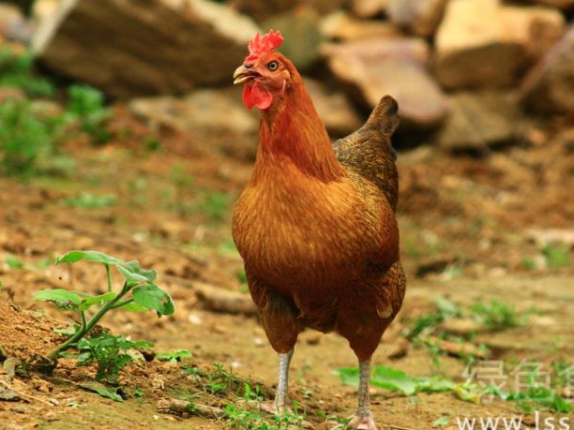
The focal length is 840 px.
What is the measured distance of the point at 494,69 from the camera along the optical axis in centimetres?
1103

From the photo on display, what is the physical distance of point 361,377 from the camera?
11.6 ft

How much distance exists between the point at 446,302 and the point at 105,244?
2.33 m

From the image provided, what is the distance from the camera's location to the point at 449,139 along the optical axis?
1078cm

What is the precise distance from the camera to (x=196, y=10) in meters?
10.7

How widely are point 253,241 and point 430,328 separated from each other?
2432 mm

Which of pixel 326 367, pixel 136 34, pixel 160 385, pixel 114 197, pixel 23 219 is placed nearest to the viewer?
pixel 160 385

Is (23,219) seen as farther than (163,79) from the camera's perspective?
No

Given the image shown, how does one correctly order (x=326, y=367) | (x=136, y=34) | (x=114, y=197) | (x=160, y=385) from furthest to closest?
(x=136, y=34) > (x=114, y=197) > (x=326, y=367) > (x=160, y=385)

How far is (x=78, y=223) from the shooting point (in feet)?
20.9

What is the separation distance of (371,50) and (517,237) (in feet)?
13.1

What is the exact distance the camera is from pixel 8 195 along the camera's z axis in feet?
22.8

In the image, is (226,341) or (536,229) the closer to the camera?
(226,341)

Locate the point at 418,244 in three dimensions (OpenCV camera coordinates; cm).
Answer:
(123, 27, 781)

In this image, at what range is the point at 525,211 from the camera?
911 centimetres

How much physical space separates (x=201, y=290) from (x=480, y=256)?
326 centimetres

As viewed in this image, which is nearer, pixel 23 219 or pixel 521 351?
pixel 521 351

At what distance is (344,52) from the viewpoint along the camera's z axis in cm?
1108

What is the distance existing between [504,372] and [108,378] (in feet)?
8.37

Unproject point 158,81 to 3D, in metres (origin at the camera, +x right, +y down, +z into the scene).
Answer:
(-1.66, -1.73, 10.93)

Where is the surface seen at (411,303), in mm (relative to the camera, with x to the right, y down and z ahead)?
(853, 605, 5766)

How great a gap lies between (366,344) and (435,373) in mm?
1317

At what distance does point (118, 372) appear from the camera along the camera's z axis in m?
3.09
